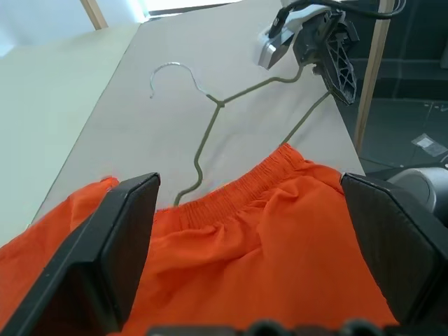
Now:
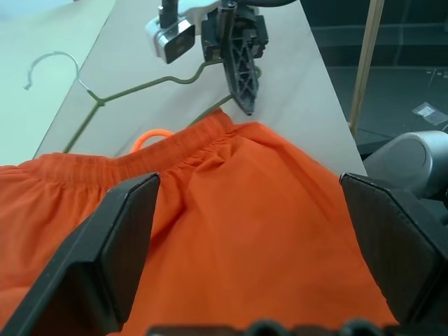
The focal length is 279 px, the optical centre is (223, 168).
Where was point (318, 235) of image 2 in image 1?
[330, 258]
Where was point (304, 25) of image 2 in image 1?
hidden
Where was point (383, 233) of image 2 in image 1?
on the gripper
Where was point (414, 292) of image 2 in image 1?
on the gripper
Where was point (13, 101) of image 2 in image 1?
[29, 117]
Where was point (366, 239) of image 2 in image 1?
on the gripper
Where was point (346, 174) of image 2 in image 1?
on the gripper
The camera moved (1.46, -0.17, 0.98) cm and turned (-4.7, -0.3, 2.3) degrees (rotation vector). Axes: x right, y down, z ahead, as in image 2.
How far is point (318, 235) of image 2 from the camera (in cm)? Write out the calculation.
In image 1: (330, 258)
Lens distortion: small
With the camera's turn undone = (330, 258) rotated by (4.7, 0.3, -2.3) degrees = (332, 229)
Shift in x = 332 − 318 = 14 px
Pixels from centre = 332 − 223 = 109 px
Depth = (focal length × move right − pixels from centre × move ahead) ÷ shift = (279 × 1.46 − 109 × 0.98) ÷ 14 = (407.34 − 106.82) ÷ 14 = 300.52 ÷ 14 = 21.5 cm
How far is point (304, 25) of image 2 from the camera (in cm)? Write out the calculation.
In image 1: hidden, so can't triangulate
Depth by eye ≈ 41.7 cm
